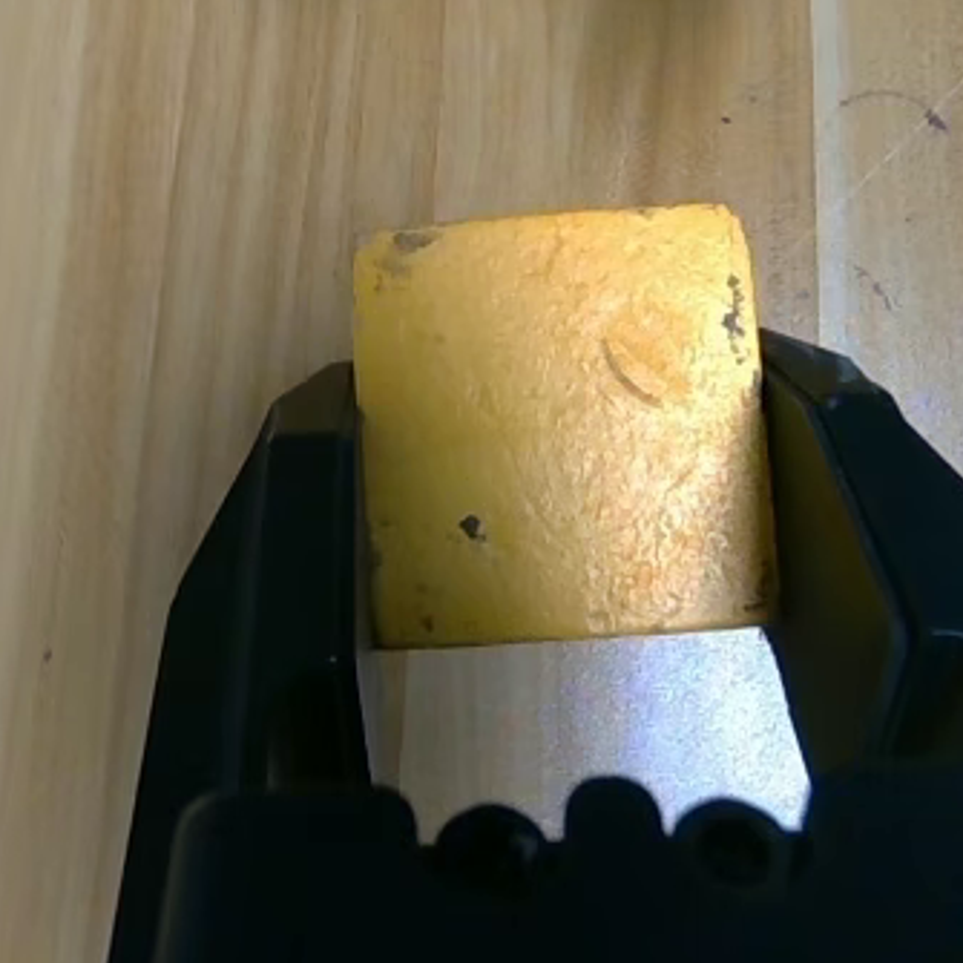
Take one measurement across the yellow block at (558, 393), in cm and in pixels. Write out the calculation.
True size ≈ 4.2 cm
Edges: (547, 218), (575, 636)
Size in pixels = √((575 - 547)² + (636 - 218)²) = 419 px
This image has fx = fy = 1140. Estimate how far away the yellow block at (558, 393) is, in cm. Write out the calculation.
Distance from the camera = focal length · true size / size in pixels = 1140 · 4.2 / 419 = 11.4 cm
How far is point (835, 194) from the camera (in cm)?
23.6
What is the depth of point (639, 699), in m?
0.218
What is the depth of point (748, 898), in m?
0.058
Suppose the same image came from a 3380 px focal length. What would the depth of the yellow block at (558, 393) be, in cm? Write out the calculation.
Distance from the camera = focal length · true size / size in pixels = 3380 · 4.2 / 419 = 33.9 cm
